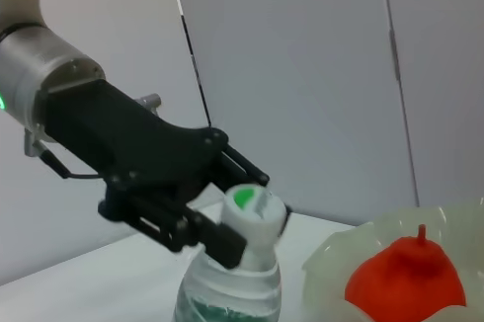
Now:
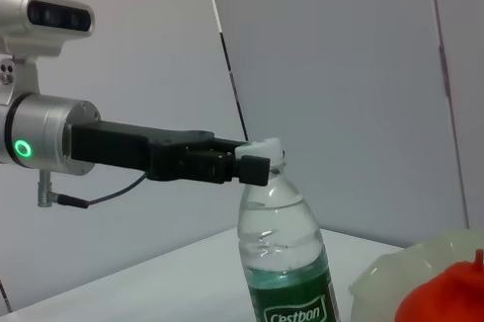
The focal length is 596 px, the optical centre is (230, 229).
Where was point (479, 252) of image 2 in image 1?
[422, 227]
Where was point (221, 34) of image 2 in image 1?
[182, 16]
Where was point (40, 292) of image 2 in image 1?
[3, 276]
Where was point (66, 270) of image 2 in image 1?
[29, 253]
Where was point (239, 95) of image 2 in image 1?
[200, 79]
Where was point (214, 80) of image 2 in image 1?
[176, 64]
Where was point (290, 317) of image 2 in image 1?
hidden
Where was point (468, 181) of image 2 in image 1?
[417, 161]
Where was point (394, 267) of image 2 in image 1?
[346, 244]
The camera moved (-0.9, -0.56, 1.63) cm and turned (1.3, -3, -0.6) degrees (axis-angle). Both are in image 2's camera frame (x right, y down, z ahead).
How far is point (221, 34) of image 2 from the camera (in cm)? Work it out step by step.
Match in image 1: (182, 16)
Lens distortion: small
With the camera's turn undone = (182, 16) rotated by (-1.3, 3, 0.6) degrees = (216, 31)
Shift in x = 216 − 221 = -5 px, too small to triangulate
Depth by eye ≈ 88.8 cm
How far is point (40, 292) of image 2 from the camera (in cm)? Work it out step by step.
Match in image 1: (3, 276)
Lens distortion: small
With the camera's turn undone = (3, 276) rotated by (-1.3, 3, 0.6) degrees = (37, 286)
Shift in y = 286 − 292 = -6 px, too small to triangulate
Depth by eye ≈ 81.6 cm
